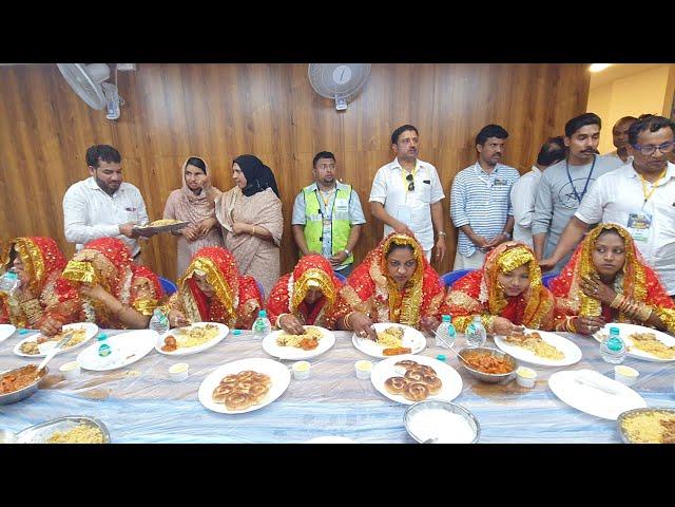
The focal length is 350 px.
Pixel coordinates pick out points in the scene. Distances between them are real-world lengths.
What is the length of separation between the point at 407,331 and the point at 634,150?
2148 mm

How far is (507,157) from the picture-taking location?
432 centimetres

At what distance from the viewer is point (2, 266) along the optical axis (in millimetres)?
2463

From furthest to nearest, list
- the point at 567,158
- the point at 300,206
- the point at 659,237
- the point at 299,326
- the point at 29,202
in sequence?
the point at 29,202
the point at 300,206
the point at 567,158
the point at 659,237
the point at 299,326

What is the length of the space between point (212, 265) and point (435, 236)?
9.83 feet

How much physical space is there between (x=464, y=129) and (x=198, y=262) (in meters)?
3.46

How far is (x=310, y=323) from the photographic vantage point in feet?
8.32

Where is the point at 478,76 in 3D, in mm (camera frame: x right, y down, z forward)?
(1629, -2044, 4098)

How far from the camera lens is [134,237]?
3322 mm

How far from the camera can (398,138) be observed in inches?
148

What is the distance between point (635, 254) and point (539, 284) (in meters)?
0.62

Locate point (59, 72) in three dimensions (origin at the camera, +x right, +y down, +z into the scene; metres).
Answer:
(-3.38, -2.20, 4.31)

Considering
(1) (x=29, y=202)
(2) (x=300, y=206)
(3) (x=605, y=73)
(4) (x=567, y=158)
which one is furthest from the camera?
(3) (x=605, y=73)

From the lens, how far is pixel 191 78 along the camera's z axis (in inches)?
164

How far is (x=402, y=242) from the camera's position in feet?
7.48

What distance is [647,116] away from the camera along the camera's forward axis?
102 inches

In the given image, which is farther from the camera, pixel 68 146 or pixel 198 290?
pixel 68 146

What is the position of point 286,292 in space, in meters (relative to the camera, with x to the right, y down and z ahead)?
(-0.36, 0.27, 2.50)

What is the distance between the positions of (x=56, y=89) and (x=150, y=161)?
141cm

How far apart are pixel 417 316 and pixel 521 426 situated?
3.78ft

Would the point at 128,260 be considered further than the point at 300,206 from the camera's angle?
No

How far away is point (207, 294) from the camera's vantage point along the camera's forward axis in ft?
8.13

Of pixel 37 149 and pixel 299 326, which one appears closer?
pixel 299 326
